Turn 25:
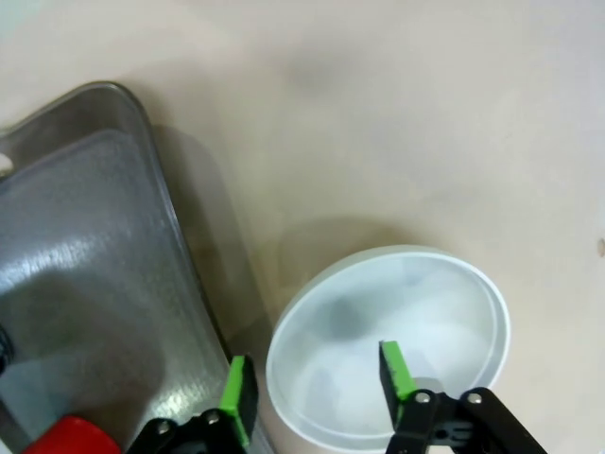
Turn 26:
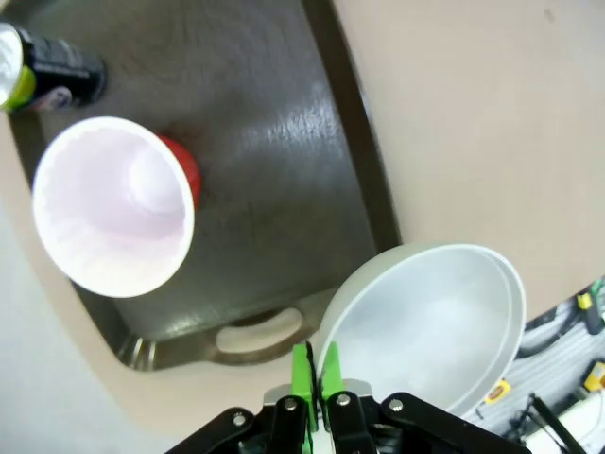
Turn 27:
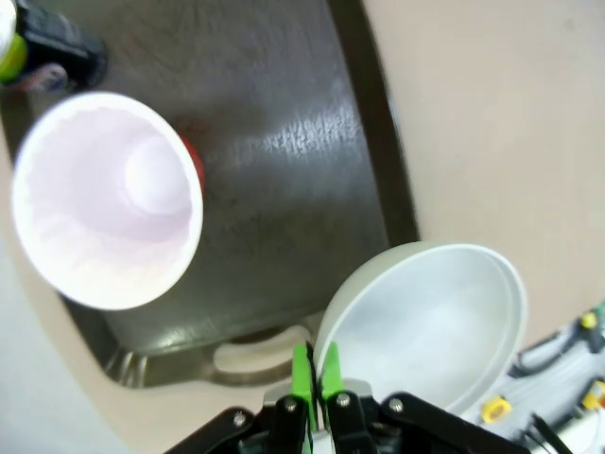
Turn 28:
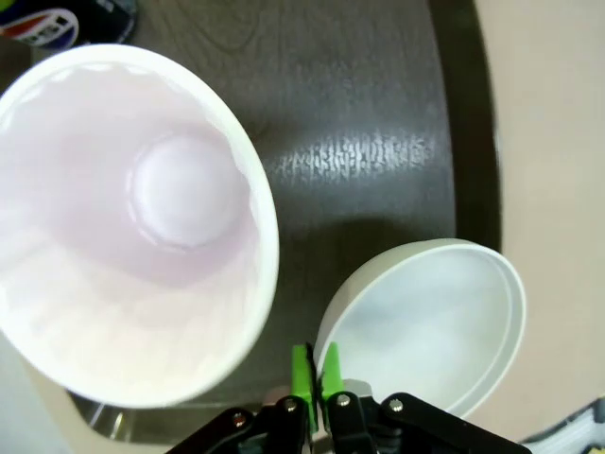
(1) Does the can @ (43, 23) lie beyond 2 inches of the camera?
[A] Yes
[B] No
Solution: A
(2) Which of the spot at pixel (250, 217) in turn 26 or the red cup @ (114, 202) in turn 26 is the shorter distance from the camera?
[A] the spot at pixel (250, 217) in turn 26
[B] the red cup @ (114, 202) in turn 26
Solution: B
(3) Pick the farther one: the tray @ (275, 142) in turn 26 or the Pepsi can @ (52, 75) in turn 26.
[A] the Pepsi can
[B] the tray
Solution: B
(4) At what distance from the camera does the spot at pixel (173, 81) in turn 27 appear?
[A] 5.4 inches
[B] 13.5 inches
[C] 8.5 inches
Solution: C
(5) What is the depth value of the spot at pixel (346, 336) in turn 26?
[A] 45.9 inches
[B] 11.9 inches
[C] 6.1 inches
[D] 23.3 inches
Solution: C
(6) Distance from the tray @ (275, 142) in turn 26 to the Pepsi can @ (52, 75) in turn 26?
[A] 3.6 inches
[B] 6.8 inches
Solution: B
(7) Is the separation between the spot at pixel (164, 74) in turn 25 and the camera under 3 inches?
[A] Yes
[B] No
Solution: B
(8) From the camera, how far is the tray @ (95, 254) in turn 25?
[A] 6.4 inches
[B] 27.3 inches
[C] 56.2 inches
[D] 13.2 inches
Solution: A
